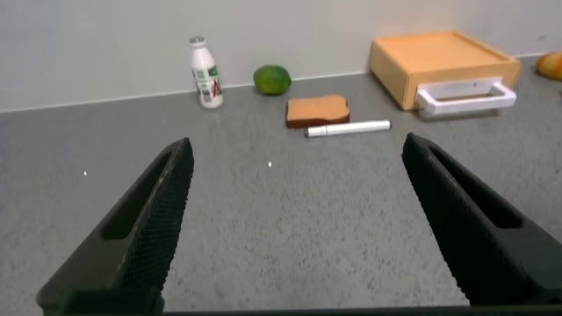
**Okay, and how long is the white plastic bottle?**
~0.144 metres

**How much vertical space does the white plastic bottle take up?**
~0.136 metres

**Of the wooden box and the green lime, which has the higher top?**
the wooden box

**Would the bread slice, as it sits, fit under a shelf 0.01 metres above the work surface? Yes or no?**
no

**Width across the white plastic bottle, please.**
~0.046 metres

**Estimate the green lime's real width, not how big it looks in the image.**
~0.084 metres

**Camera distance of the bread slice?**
~0.529 metres

